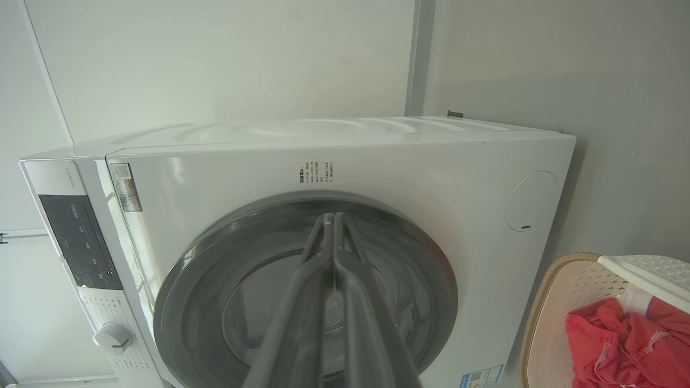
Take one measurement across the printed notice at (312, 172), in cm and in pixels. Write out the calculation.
True size ≈ 5.2 cm
Edge pixels: (297, 172), (333, 172)
Size in pixels = 333 - 297 = 36 px
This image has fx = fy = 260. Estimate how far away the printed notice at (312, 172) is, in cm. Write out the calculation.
Depth = focal length × true size / size in pixels = 260 × 5.2 / 36 = 37.6 cm
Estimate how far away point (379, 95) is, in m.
0.951
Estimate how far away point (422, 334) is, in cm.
49.3
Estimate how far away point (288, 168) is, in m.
0.376
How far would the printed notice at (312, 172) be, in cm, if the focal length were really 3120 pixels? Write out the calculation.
Depth = focal length × true size / size in pixels = 3120 × 5.2 / 36 = 450.7 cm
